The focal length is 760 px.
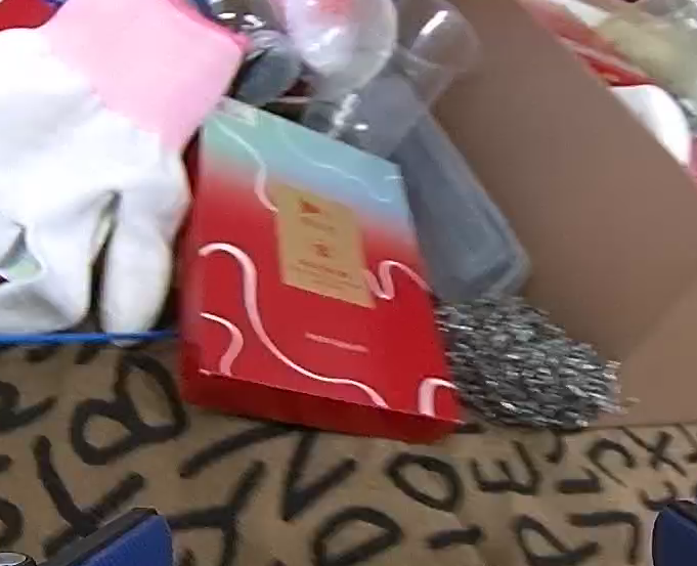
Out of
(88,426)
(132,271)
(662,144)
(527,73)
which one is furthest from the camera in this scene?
(527,73)

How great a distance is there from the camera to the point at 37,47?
23.9 cm

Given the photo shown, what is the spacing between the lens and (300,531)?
226 millimetres

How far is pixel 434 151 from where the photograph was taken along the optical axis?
0.36 meters

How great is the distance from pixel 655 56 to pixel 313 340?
1.153 feet

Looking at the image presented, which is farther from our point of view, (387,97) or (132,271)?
(387,97)

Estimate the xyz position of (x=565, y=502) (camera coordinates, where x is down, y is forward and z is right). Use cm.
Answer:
(8.3, 27.5, 8.2)

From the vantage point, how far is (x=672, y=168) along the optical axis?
0.27m

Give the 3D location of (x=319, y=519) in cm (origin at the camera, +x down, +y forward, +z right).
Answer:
(7.4, 23.2, -1.0)

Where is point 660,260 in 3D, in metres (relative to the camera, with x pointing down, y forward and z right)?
(-0.010, 0.274, 0.118)

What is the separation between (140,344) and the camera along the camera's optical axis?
255 mm

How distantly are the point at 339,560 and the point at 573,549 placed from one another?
0.307 feet

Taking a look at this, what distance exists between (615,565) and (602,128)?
176mm

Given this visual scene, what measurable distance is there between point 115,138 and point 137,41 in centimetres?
3.8

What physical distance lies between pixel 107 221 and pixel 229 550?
114mm

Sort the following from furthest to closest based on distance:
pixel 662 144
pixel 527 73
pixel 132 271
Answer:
pixel 527 73, pixel 662 144, pixel 132 271

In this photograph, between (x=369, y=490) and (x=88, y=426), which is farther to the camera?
(x=369, y=490)

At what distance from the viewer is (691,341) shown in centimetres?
29.1

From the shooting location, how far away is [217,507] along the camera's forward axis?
0.22 metres

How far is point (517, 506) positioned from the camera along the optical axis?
264mm

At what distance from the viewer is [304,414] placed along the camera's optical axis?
0.25 metres

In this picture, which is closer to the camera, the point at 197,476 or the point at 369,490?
the point at 197,476

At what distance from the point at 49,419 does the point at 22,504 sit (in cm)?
3.2
